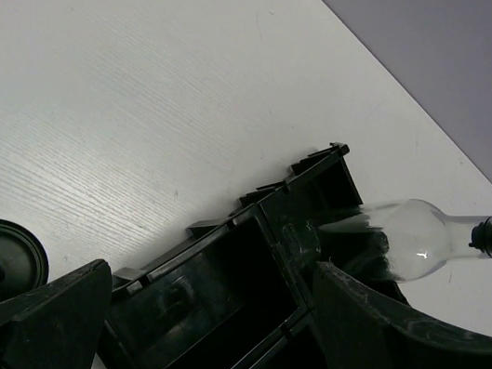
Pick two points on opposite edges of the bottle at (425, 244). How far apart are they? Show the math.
Real span ≈ 5.3 cm
Edges: (419, 200), (429, 273)
Apparent span = sqrt((429 - 419)^2 + (273 - 200)^2) = 74 px
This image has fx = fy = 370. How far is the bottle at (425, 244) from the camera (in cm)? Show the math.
Depth = focal length * real span / apparent span = 370 * 5.3 / 74 = 26.5 cm
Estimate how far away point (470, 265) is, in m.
0.651
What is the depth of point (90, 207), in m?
0.336
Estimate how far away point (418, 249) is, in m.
0.253
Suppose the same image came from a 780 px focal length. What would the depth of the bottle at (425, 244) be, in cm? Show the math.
Depth = focal length * real span / apparent span = 780 * 5.3 / 74 = 55.9 cm
